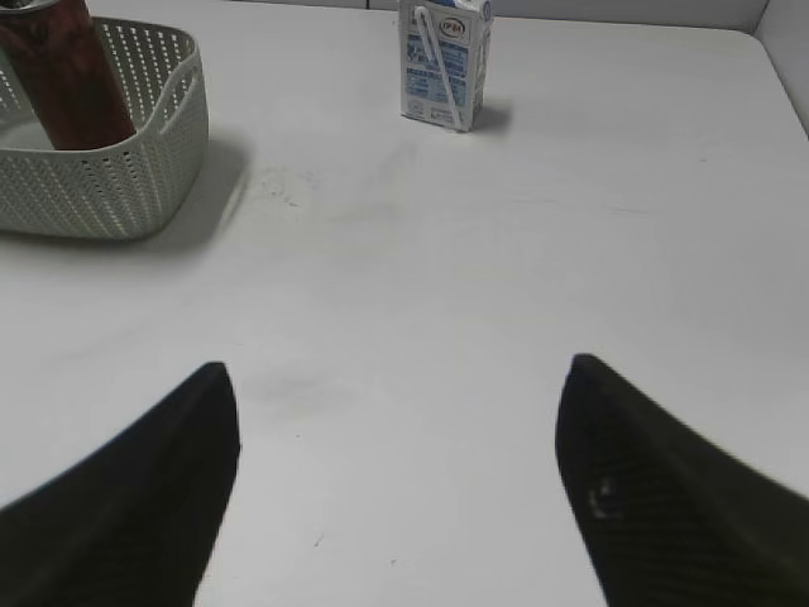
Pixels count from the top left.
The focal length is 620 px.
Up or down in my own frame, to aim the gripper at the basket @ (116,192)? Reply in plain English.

In the gripper's own frame, pointing straight at the basket @ (116,192) requires the gripper to move down.

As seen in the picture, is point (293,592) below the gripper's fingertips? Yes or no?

Yes.

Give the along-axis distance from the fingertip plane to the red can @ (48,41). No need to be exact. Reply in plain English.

The gripper's remaining advance to be level with the red can @ (48,41) is 285 mm.

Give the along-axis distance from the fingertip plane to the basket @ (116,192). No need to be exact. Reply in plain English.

The gripper's remaining advance to be level with the basket @ (116,192) is 271 mm.

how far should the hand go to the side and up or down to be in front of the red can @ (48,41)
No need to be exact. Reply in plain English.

You point straight at the red can @ (48,41) after moving 195 mm left and 50 mm up.

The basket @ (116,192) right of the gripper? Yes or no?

No.

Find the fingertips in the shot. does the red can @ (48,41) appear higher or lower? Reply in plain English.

In the shot, the red can @ (48,41) appears higher than the fingertips.

